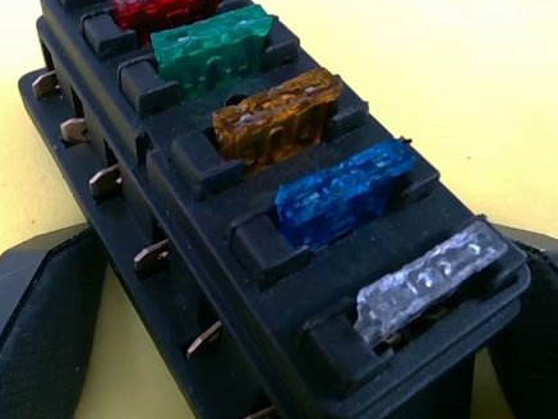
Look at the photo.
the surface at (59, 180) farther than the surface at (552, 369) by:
2.9 cm
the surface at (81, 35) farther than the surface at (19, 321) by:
2.6 cm
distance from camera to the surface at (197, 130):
7.3 cm
